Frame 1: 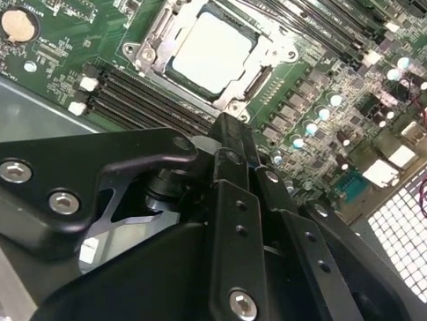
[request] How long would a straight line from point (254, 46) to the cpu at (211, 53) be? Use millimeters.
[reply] 29
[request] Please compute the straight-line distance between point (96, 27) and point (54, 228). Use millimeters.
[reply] 195
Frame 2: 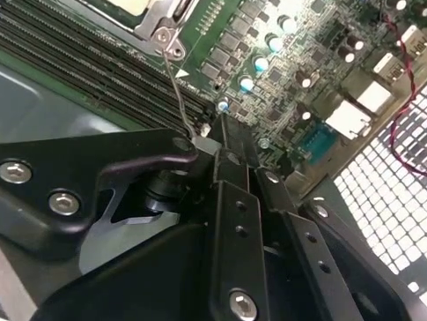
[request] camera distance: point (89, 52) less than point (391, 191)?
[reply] no
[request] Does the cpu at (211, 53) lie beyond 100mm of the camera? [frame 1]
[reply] yes
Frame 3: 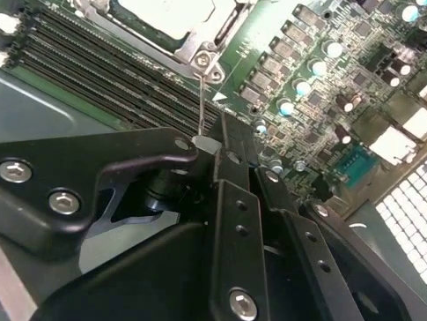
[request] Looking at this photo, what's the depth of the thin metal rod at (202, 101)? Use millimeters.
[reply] 210
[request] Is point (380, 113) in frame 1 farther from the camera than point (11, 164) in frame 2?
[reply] yes
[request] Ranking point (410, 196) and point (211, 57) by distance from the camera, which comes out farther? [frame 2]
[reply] point (211, 57)
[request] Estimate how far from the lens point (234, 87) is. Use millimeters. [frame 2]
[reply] 224
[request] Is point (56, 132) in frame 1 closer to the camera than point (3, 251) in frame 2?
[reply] no
